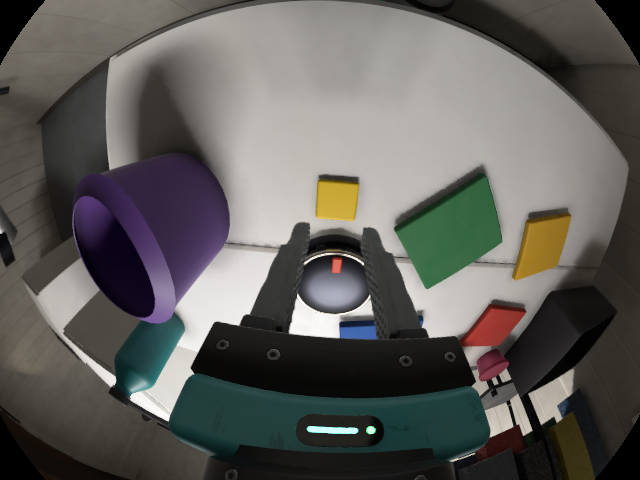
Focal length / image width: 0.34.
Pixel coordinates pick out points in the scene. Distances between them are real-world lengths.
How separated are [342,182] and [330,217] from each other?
4.6cm

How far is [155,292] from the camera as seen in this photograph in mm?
160

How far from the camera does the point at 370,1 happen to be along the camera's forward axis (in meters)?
0.153

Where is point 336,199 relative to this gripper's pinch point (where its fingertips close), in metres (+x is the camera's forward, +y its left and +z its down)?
(0.090, -0.007, -0.044)

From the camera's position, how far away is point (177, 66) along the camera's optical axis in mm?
187

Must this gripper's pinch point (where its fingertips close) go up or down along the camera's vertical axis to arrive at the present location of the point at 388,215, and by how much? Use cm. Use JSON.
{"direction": "up", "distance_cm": 2.7}

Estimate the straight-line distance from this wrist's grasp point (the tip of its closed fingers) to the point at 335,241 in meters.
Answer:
0.118

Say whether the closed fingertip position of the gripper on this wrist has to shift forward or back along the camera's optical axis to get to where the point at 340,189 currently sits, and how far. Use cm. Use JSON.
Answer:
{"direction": "forward", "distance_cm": 8.4}

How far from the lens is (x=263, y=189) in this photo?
10.44 inches

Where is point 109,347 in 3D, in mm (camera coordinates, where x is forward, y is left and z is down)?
(520, 856, 437)

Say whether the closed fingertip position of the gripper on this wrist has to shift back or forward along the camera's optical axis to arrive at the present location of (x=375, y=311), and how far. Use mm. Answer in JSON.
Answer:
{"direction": "back", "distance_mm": 68}

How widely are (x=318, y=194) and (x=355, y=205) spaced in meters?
0.046

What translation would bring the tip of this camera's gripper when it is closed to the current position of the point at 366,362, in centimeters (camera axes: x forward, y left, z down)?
(-11.5, 0.0, 3.7)

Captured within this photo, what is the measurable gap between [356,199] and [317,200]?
4.7 cm

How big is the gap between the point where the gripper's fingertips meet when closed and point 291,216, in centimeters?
12.5

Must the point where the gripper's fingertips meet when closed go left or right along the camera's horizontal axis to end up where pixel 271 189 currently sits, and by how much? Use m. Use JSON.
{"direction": "left", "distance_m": 0.073}

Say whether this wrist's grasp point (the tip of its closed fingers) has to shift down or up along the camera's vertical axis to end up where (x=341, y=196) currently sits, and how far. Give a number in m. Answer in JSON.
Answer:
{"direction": "up", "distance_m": 0.047}

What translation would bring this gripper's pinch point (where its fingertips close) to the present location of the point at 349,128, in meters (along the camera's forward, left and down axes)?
(0.058, -0.021, -0.122)

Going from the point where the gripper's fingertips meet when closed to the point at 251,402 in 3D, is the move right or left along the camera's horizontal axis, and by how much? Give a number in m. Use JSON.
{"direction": "left", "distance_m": 0.028}

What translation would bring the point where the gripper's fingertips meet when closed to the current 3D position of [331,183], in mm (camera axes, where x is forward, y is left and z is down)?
(81, -1, -61)
